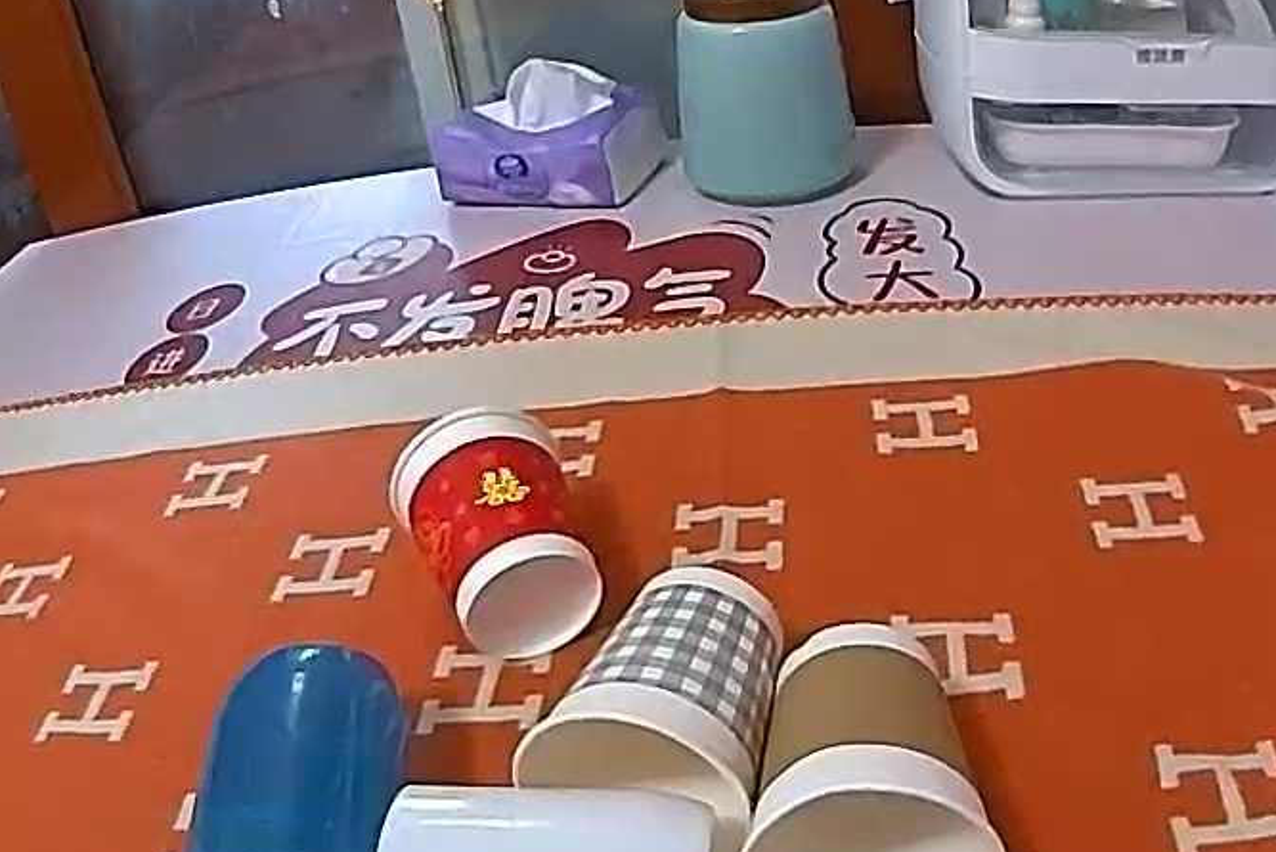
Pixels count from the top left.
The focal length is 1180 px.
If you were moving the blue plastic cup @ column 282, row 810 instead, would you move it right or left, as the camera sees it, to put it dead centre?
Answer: right
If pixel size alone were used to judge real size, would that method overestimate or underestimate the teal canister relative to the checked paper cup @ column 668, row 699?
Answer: underestimate
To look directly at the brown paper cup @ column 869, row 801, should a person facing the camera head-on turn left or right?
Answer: left
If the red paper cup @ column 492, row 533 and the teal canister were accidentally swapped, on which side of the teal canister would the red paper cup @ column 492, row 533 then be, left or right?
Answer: right
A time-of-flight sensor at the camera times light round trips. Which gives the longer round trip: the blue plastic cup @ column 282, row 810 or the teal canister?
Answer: the teal canister
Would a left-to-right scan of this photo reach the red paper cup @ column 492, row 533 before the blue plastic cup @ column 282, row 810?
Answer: no
